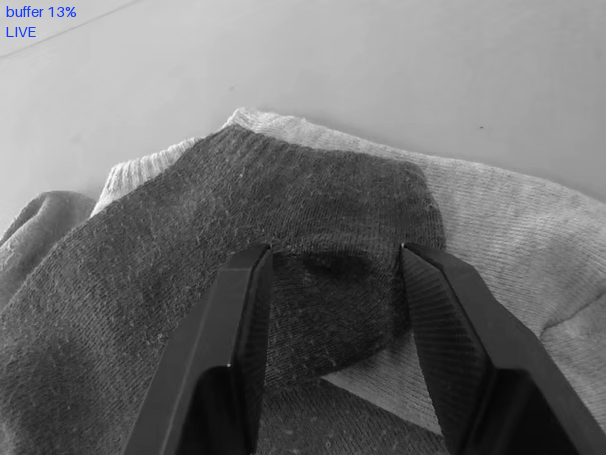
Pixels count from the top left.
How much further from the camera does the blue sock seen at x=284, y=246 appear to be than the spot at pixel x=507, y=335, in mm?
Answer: 40
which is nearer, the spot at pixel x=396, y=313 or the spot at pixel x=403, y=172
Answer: spot at pixel x=396, y=313
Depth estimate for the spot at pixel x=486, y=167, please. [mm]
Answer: 109
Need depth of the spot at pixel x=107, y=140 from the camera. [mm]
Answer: 189
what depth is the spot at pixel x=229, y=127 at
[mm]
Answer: 143
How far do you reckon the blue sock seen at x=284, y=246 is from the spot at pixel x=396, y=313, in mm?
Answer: 35
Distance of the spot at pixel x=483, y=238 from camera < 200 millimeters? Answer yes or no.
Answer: yes
